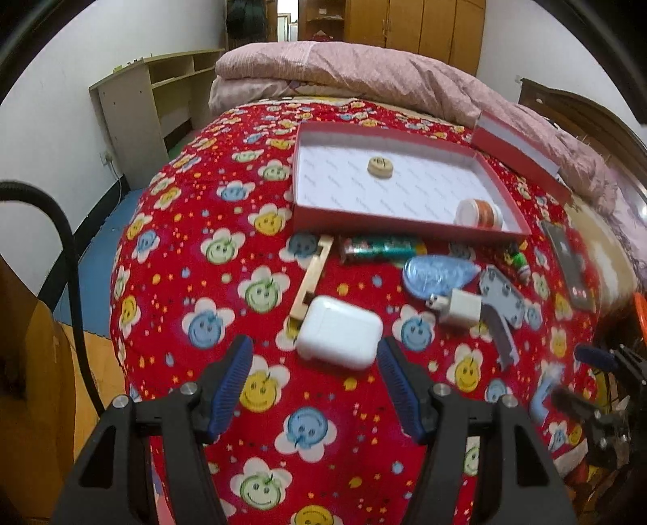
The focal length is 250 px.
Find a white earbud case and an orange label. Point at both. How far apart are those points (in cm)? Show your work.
White earbud case: at (340, 333), depth ≈ 16.0 cm
Orange label: at (483, 212), depth ≈ 20.1 cm
Offset across the image ≈ 18.5 cm
Depth offset = 20.1 − 16.0 = 4.1 cm
Total distance = √(offset across the image² + depth offset²) = √(18.5² + 4.1²) = 18.9 cm
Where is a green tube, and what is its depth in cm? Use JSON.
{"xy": [382, 247], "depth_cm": 20.7}
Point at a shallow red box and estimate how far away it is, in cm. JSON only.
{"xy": [404, 220], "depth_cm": 19.7}
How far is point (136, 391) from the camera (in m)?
0.14
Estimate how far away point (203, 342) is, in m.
0.17
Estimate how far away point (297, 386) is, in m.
0.16
